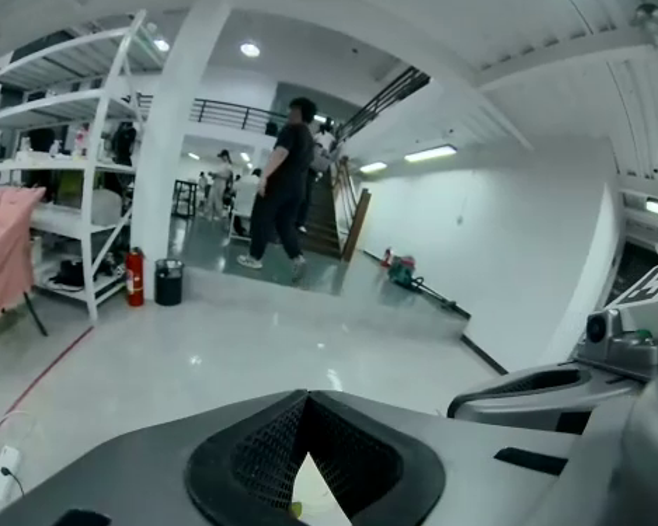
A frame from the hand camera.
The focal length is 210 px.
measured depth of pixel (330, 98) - 611 cm
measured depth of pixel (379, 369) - 150 cm
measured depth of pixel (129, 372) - 71 cm
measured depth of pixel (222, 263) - 184 cm
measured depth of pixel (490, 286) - 245 cm
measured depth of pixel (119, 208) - 107 cm
